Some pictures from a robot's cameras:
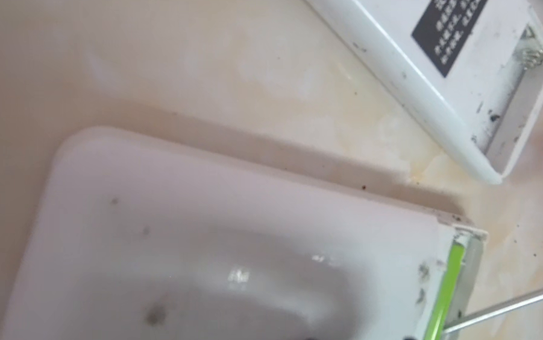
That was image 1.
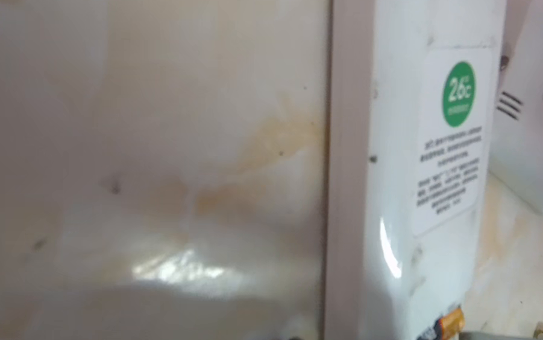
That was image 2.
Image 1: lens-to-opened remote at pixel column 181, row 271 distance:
8.5 cm
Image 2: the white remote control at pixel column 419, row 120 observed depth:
8.3 cm
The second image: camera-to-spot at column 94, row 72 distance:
6.5 cm
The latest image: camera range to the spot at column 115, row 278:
7.6 cm
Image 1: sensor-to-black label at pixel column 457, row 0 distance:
10.0 cm
